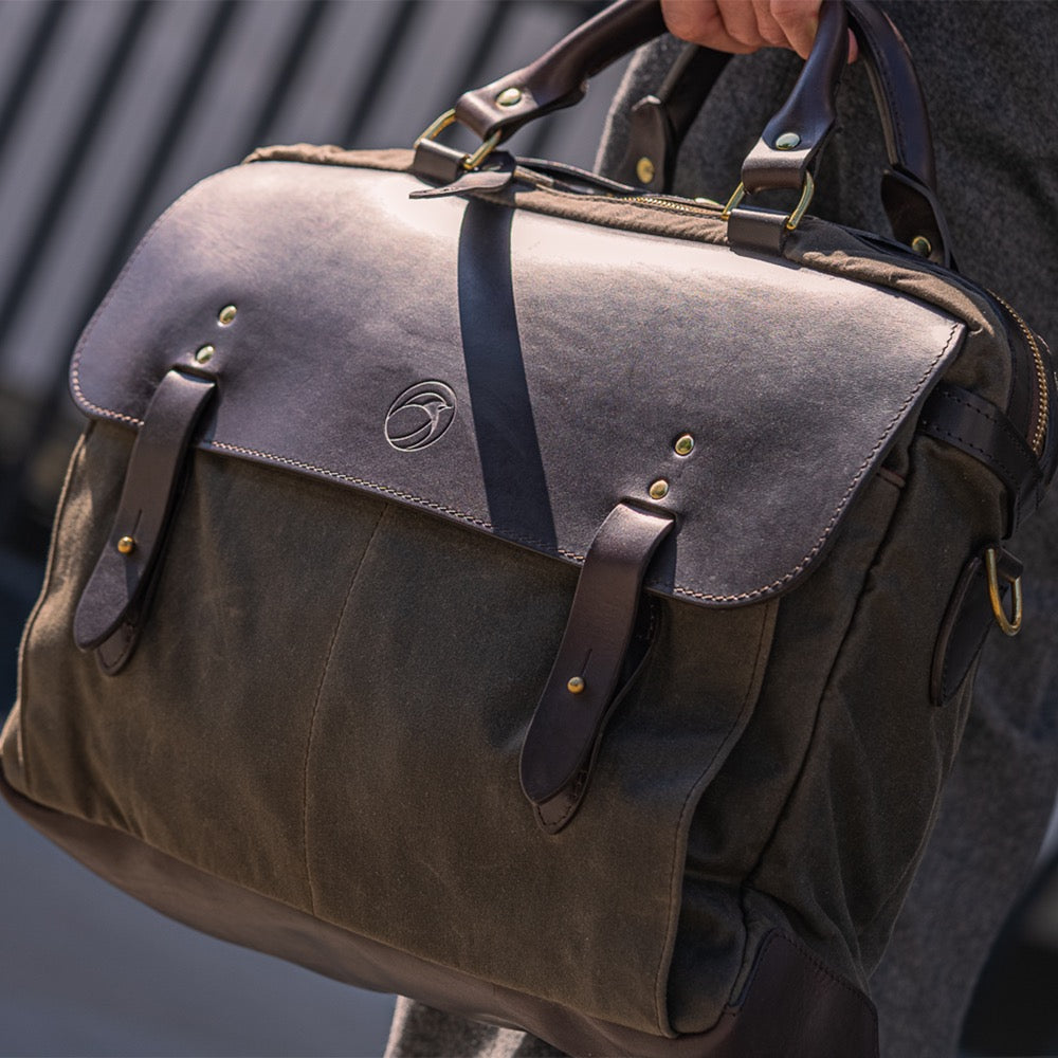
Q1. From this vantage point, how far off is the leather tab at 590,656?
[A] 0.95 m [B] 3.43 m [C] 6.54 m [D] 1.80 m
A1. [A] 0.95 m

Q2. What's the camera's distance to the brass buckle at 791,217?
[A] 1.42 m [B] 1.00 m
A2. [B] 1.00 m

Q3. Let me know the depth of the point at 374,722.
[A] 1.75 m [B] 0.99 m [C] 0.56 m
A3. [B] 0.99 m

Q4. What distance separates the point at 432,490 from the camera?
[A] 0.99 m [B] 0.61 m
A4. [A] 0.99 m

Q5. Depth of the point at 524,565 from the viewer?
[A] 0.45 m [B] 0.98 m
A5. [B] 0.98 m

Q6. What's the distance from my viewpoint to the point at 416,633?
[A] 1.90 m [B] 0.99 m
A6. [B] 0.99 m

